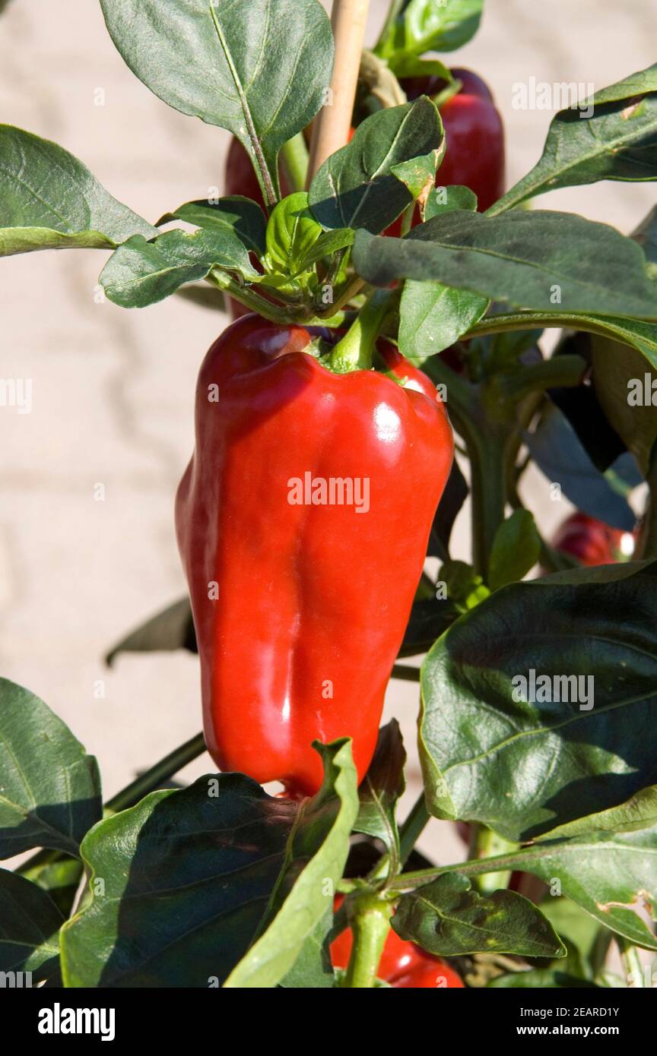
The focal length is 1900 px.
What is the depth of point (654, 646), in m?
0.503
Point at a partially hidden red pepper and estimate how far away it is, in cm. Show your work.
Position in the image: (303, 547)
Edges: (287, 788), (316, 332)
Size in pixels = sqrt((316 - 287)^2 + (788 - 332)^2) = 457 px
Actual size ≈ 11.5 cm
Depth = focal length * actual size / size in pixels = 1900 * 11.5 / 457 = 47.8 cm
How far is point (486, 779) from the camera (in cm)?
49.5
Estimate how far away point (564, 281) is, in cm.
38.4
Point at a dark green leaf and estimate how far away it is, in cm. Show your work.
Position in the image: (306, 874)
Edges: (261, 986), (350, 744)
Size in pixels = sqrt((350 - 261)^2 + (986 - 744)^2) = 258 px
Actual size ≈ 5.7 cm
Depth = focal length * actual size / size in pixels = 1900 * 5.7 / 258 = 42.0 cm
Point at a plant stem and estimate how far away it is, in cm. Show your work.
Position in the image: (132, 792)
Edges: (18, 872), (204, 741)
Size in pixels = sqrt((204 - 18)^2 + (872 - 741)^2) = 228 px
Actual size ≈ 6.6 cm
Depth = focal length * actual size / size in pixels = 1900 * 6.6 / 228 = 55.0 cm
